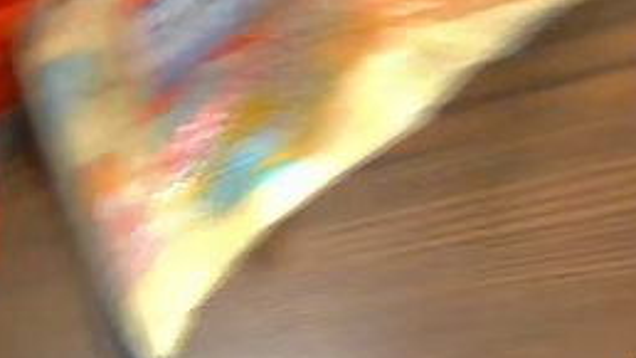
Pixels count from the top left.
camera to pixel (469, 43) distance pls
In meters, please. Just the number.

0.17

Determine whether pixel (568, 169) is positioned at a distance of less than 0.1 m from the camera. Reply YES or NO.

NO

